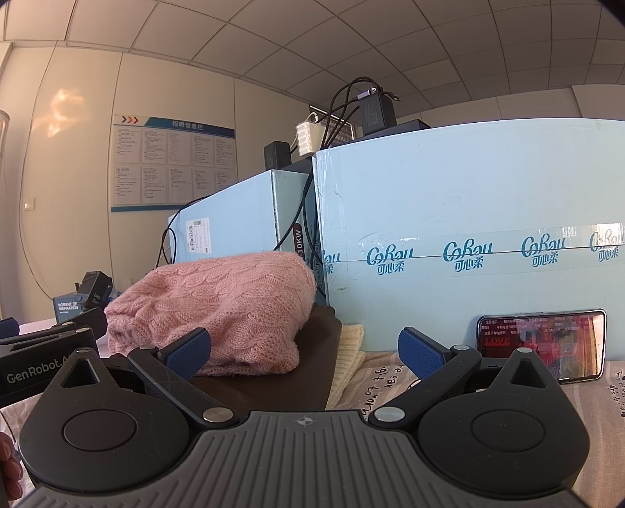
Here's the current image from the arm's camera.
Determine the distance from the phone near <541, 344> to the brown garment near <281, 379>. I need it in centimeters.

25.5 cm.

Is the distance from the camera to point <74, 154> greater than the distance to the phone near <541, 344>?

Yes.

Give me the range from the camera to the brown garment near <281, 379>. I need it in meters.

0.207 m.

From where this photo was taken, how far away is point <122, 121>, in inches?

68.1 in.

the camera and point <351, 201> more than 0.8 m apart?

No.

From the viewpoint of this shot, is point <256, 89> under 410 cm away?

Yes.

